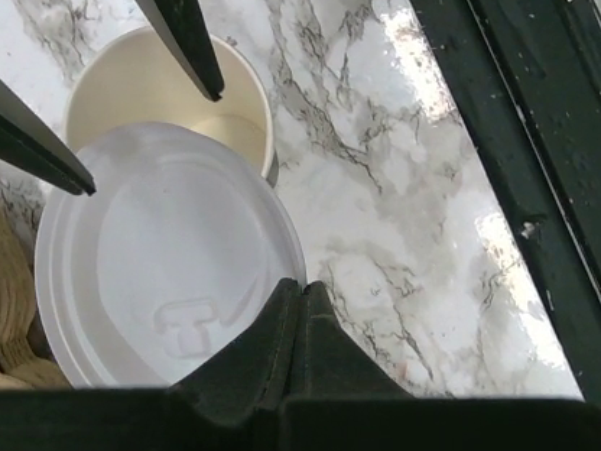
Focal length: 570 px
Q: How far is it from point 473,224 over to the round white plastic lid at 150,247?
A: That's roughly 21.2 centimetres.
Q: how far is point 318,269 from point 240,126 in real life
A: It's about 9.6 centimetres.
Q: What's the distance to the round white plastic lid at 150,247 from the camera position?
A: It's about 17.1 centimetres away.
Q: I'd like to know which is nearer the camera: point 80,99 or point 240,126.
A: Point 80,99 is closest.
Q: Answer this for the image: point 473,224 closer to the camera than point 90,104?
A: No
Q: Depth to point 207,356, please.
A: I'd say 16.7 centimetres.
Q: Distance, point 207,356 to point 32,308?
A: The distance is about 17.7 centimetres.
Q: In three-dimensional space, how far apart are point 90,104 and point 80,99?
A: 0.7 centimetres
